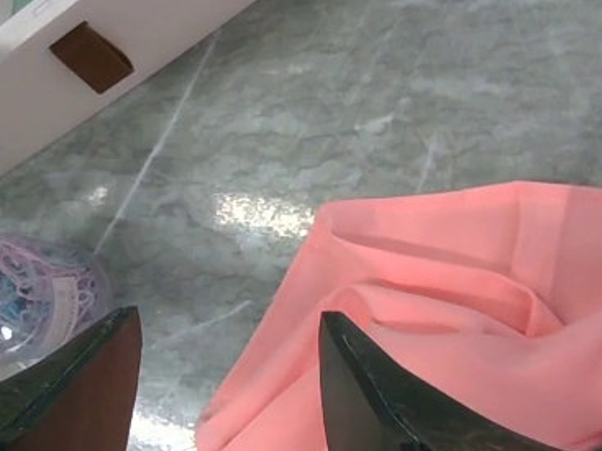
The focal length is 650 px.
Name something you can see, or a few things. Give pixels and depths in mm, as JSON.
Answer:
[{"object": "pink cloth", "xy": [532, 330], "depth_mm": 252}]

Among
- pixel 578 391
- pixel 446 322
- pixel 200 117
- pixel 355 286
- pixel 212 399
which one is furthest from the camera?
pixel 200 117

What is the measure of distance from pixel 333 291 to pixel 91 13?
0.155m

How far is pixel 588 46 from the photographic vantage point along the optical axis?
0.276 m

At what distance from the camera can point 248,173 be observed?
308 mm

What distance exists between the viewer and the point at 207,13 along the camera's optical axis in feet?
1.010

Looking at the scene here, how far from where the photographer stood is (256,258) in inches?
11.86

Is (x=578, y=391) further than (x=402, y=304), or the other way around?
(x=402, y=304)

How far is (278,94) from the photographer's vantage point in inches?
12.18

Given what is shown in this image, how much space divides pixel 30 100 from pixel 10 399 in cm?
24.2

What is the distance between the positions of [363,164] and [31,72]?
6.05 inches

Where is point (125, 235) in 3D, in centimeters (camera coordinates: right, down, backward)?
(-8.9, 0.5, -32.1)

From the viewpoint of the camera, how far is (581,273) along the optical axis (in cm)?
25.6

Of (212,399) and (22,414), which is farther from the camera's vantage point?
(212,399)

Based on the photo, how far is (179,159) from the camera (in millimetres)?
318

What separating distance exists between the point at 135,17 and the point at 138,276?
0.122 m

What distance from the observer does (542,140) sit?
0.906 feet

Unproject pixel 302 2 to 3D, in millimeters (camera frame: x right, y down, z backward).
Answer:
(0, -107, -312)
